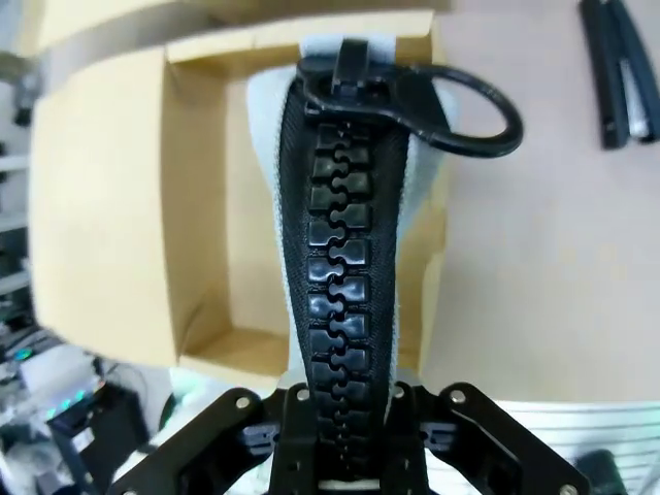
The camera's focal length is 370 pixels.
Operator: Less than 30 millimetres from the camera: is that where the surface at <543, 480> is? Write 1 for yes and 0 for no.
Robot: 0
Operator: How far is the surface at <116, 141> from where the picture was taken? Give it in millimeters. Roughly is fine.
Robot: Around 240 millimetres.
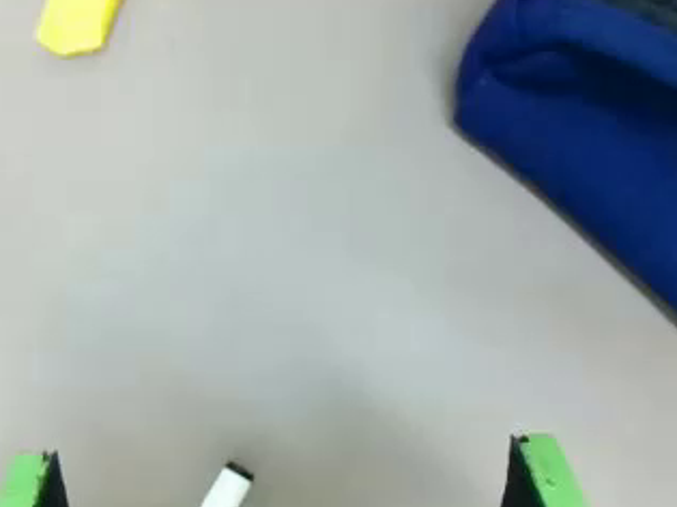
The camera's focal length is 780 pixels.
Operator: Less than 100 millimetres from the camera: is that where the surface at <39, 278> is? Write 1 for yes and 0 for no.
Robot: 0
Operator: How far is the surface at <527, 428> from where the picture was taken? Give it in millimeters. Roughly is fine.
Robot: Around 266 millimetres.
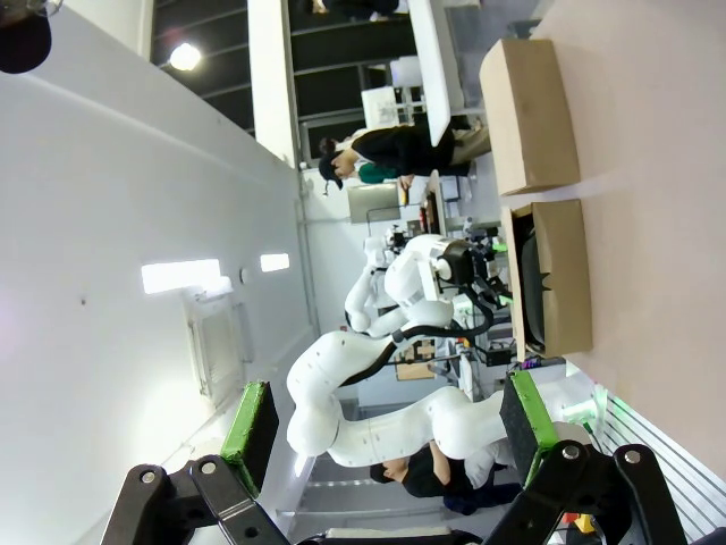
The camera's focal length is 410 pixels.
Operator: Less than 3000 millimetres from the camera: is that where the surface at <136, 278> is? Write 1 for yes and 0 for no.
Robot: 1
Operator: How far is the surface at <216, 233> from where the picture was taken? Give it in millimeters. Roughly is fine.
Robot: Around 3248 millimetres.
